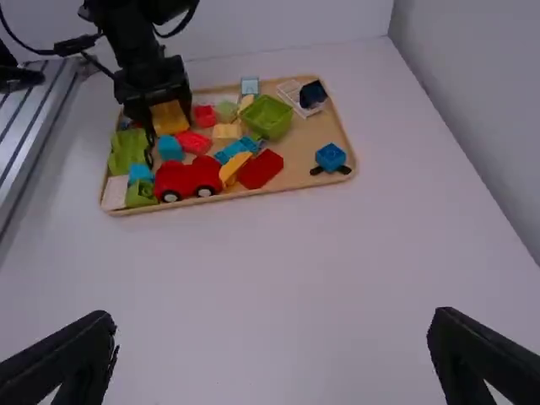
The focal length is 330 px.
To put the red block at column 261, row 169 where the red wheeled car is, should it go right or left in the photo?
Answer: Left.
width of the red block at column 261, row 169 less than 0.095 m? Write 1 for yes and 0 for no.
Answer: 1
camera frame: the location of the red wheeled car at column 179, row 180 relative to the yellow block at column 229, row 169, as left/right, up/down, forward/back distances? Give it in metres.
Answer: Left by 0.069 m; down by 0.017 m; back by 0.005 m.
